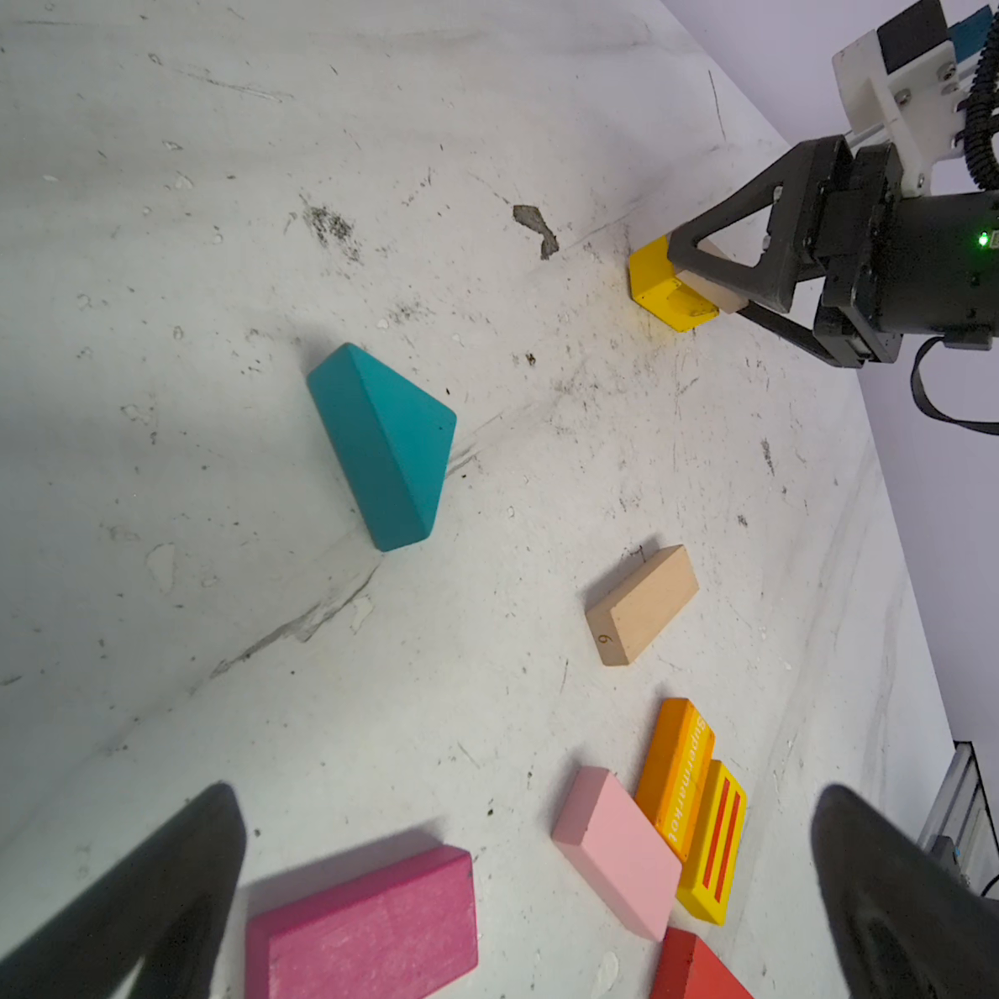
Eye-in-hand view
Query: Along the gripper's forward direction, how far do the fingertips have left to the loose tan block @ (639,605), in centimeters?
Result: 15.0 cm
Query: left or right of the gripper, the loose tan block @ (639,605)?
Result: right
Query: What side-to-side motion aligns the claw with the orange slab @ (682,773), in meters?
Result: 0.069 m right
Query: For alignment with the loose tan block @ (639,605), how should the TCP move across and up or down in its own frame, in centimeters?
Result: 5.1 cm right, then 7.0 cm down
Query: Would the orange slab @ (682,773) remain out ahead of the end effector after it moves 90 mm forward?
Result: yes
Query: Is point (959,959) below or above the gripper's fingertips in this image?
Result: below
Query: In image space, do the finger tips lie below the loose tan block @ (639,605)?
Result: yes
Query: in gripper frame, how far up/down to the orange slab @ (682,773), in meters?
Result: 0.130 m down
